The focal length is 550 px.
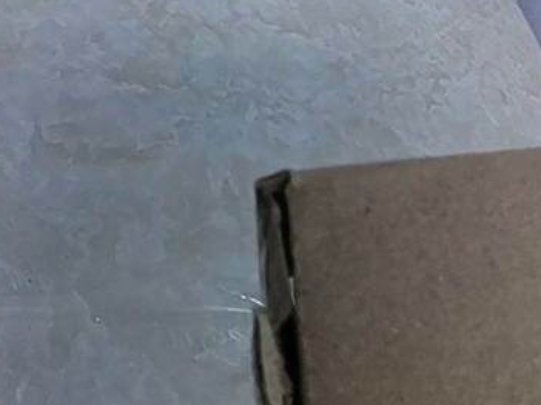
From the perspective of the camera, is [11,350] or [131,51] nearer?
[11,350]

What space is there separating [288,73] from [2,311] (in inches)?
9.75

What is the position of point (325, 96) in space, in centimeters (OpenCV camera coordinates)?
(4.0, -7.7, 38.6)

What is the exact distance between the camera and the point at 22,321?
0.734 ft

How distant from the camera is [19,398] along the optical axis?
0.687 ft

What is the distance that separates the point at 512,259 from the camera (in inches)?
2.09

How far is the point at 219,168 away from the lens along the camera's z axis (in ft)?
1.03

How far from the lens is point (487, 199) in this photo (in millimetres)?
56

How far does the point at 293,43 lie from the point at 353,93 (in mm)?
59

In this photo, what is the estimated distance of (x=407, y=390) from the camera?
48 millimetres

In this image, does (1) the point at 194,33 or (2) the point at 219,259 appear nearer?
(2) the point at 219,259

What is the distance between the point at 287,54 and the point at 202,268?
0.590 ft

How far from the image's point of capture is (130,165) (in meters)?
0.28

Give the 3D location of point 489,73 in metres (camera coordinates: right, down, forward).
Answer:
(0.237, -0.140, 0.546)

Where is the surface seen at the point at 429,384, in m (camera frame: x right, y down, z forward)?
(0.015, 0.017, 0.049)

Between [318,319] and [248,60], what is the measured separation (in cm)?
32.7

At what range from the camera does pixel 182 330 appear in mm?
262

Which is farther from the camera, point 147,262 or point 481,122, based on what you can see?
point 481,122

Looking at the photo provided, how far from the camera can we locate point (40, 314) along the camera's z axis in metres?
0.23

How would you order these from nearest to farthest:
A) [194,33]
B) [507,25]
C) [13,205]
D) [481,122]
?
[13,205] < [194,33] < [481,122] < [507,25]

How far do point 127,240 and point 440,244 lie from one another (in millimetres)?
230

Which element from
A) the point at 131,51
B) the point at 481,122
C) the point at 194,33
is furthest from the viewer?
the point at 481,122
